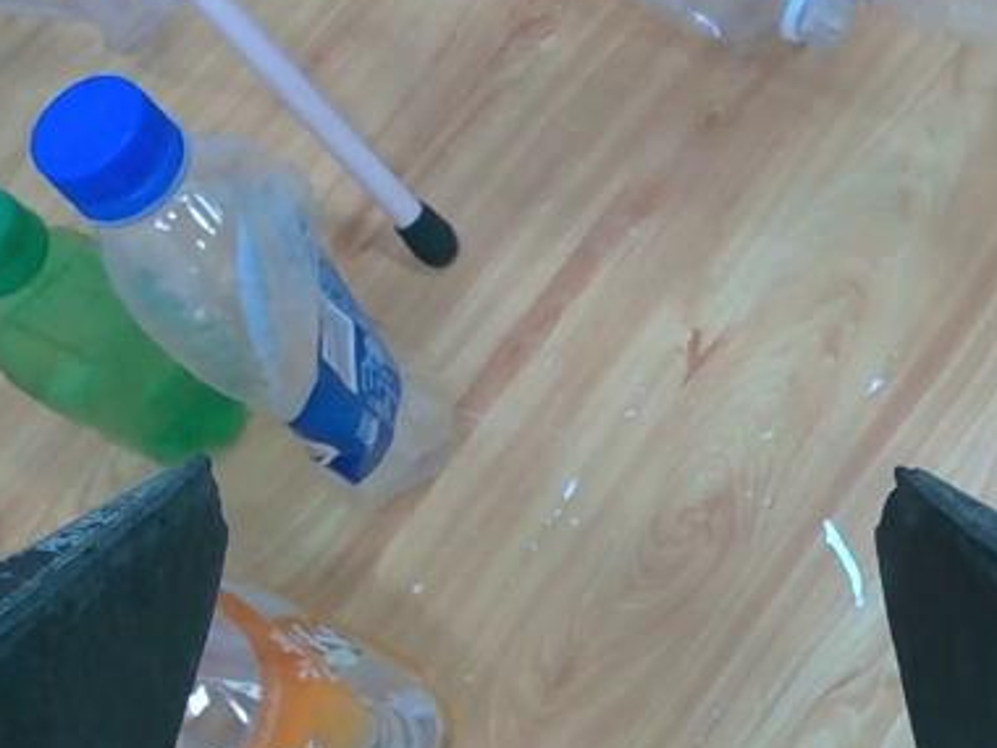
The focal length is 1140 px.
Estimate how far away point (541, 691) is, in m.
0.413
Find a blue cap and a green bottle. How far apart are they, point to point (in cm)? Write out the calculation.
Blue cap: pixel (103, 137), depth ≈ 25.4 cm
Green bottle: pixel (64, 339), depth ≈ 37.0 cm
Offset in the image plane ≈ 7.4 cm
Depth offset = 37.0 - 25.4 = 11.6 cm
Straight-line distance = sqrt(offset in the image plane^2 + depth offset^2) = sqrt(7.4^2 + 11.6^2) = 13.8 cm
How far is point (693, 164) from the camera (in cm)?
49.1
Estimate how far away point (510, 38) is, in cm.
53.3
